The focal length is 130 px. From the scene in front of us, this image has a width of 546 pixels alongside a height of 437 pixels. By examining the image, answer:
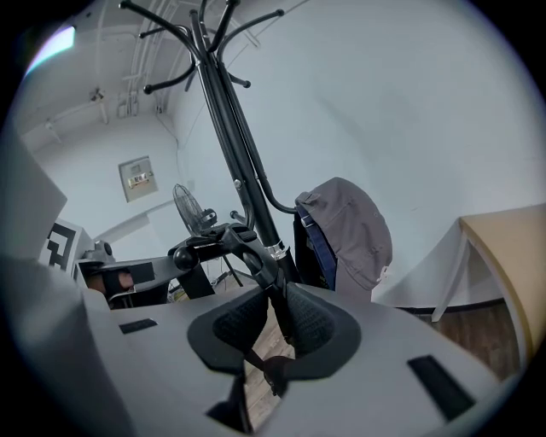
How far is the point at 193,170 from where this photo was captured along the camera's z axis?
149.8cm

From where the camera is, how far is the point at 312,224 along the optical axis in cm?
19.4

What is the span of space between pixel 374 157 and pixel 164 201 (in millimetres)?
2283

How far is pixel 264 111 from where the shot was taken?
659 millimetres

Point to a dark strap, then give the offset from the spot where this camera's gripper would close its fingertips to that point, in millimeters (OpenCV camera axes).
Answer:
(271, 290), offset (4, 5, -6)

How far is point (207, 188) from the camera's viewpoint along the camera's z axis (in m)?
1.426

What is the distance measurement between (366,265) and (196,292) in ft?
0.811

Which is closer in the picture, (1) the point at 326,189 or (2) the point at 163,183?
(1) the point at 326,189

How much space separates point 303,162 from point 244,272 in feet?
5.830

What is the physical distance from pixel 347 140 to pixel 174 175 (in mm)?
2179

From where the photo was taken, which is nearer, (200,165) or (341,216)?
(341,216)

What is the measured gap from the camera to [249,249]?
11.1 centimetres

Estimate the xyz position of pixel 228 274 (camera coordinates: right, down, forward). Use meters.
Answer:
(-0.841, 0.964, 2.164)

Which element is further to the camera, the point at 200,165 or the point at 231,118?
the point at 200,165

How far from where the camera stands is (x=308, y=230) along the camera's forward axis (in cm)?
19.4

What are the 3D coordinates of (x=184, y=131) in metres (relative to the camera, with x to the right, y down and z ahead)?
(-1.217, -1.203, 1.335)

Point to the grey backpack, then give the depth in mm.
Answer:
(350, 226), 174 mm

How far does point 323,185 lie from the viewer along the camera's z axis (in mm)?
192

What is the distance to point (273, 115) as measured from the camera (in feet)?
2.106
